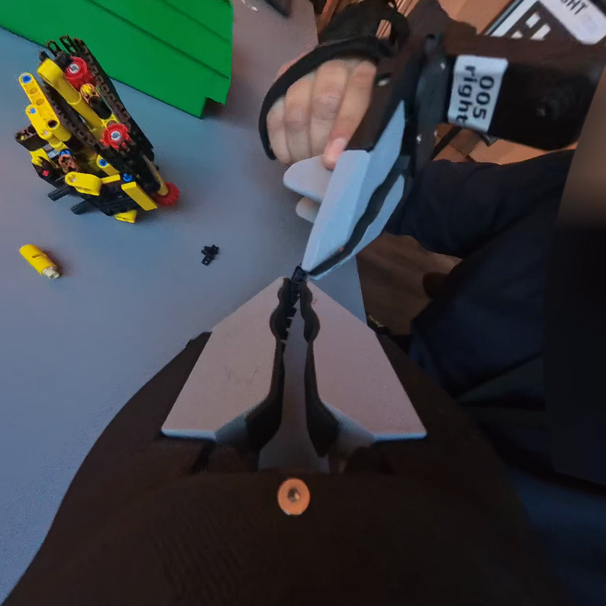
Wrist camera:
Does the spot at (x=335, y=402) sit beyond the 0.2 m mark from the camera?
nope
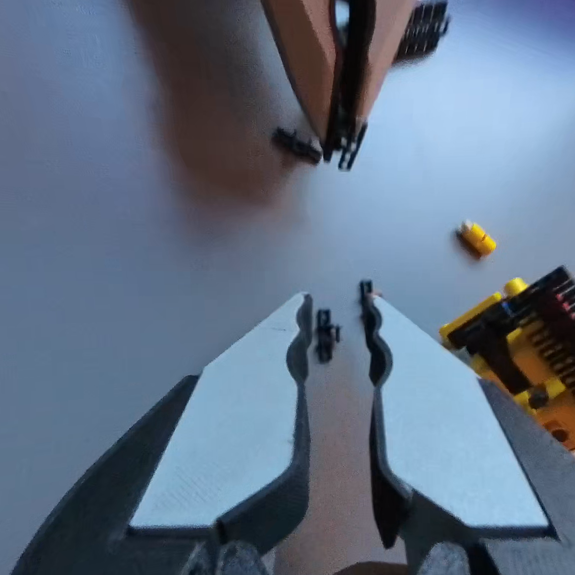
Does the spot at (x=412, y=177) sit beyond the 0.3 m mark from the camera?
nope
